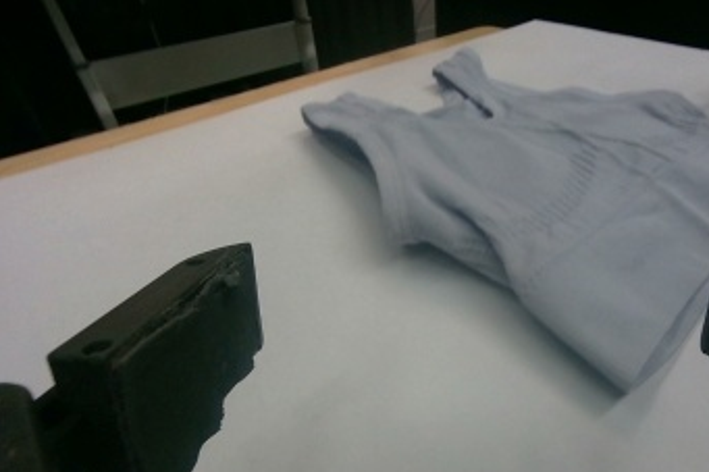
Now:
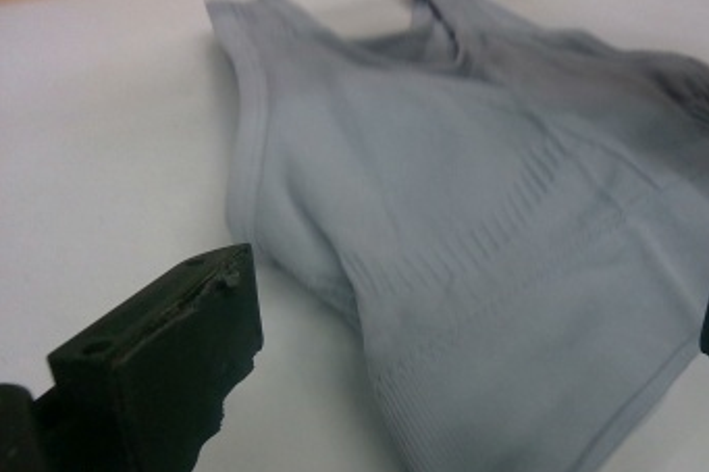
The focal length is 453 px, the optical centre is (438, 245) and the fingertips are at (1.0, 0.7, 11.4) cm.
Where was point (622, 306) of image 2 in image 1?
[669, 237]
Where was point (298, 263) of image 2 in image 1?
[444, 232]
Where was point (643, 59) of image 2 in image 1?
[628, 97]
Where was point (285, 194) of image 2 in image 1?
[422, 194]
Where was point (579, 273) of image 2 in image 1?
[632, 218]
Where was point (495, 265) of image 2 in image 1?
[574, 218]
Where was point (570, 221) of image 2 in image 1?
[616, 189]
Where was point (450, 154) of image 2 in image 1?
[519, 162]
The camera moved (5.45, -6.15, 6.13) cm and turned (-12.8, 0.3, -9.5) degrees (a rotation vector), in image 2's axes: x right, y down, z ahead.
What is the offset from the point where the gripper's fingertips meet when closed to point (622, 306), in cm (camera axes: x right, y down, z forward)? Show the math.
In image 1: (669, 237)
Lens distortion: small
Corrected for the turn = (669, 237) rotated by (12.8, -0.3, 9.5) degrees = (677, 174)
Shift in y = 174 - 306 = -132 px
Pixels from centre = 174 - 245 = -71 px
Depth = (focal length × move down - pixels from centre × move ahead) / shift = (453 × (-6.15) - (-71) × 6.13) / (-132) = (-2785.95 - (-435.23)) / (-132) = -2350.72 / (-132) = 17.8 cm
Right of the camera = (x - centre x) × depth / focal length = (622 - 438) × 17.8 / 453 = 7.2 cm
Down from the camera = (y - centre y) × depth / focal length = (306 - 245) × 17.8 / 453 = 2.4 cm
Offset = (right, down, depth) - fingertips = (7.2, 2.4, 17.8) - (1.0, 0.7, 11.4) = (6.2, 1.7, 6.4) cm
Between the fingers? no
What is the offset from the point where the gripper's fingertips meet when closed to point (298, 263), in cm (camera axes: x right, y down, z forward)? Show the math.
In image 1: (444, 232)
Lens distortion: small
Corrected for the turn = (444, 232) rotated by (12.8, -0.3, 9.5) degrees = (452, 130)
Shift in x = 452 - 298 = 154 px
Pixels from centre = 452 - 438 = 14 px
Depth = (focal length × move right - pixels from centre × move ahead) / shift = (453 × 5.45 - 14 × 6.13) / 154 = (2468.85 - 85.82) / 154 = 2383.03 / 154 = 15.5 cm
Right of the camera = (x - centre x) × depth / focal length = (298 - 438) × 15.5 / 453 = -4.8 cm
Down from the camera = (y - centre y) × depth / focal length = (263 - 245) × 15.5 / 453 = 0.6 cm
Offset = (right, down, depth) - fingertips = (-4.8, 0.6, 15.5) - (1.0, 0.7, 11.4) = (-5.8, -0.1, 4.1) cm
Between the fingers? no
